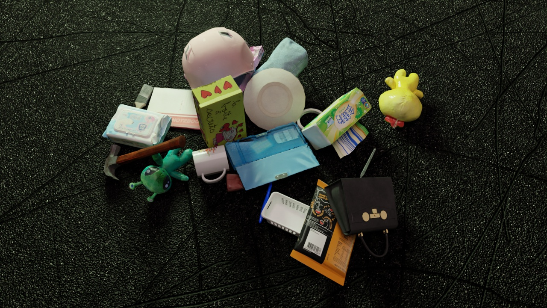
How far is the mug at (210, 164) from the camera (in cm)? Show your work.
Endpoints: (208, 148), (215, 182)
Actual size ≈ 9.8 cm
Size in the image = √((215 - 208)² + (182 - 148)²) = 35 px
Focal length ≈ 390 px
Distance from the camera = focal length × actual size / size in the image = 390 × 9.8 / 35 = 109.2 cm
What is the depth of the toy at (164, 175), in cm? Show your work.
Endpoints: (129, 188), (192, 150)
Actual size ≈ 20.4 cm
Size in the image = √((192 - 129)² + (188 - 150)²) = 74 px
Distance from the camera = focal length × actual size / size in the image = 390 × 20.4 / 74 = 107.5 cm
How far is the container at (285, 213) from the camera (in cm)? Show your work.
Endpoints: (265, 205), (304, 222)
Actual size ≈ 11.3 cm
Size in the image = √((304 - 265)² + (222 - 205)²) = 43 px
Distance from the camera = focal length × actual size / size in the image = 390 × 11.3 / 43 = 102.5 cm
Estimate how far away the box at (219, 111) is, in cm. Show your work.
Endpoints: (216, 80), (231, 142)
Actual size ≈ 17.6 cm
Size in the image = √((231 - 216)² + (142 - 80)²) = 64 px
Distance from the camera = focal length × actual size / size in the image = 390 × 17.6 / 64 = 107.3 cm
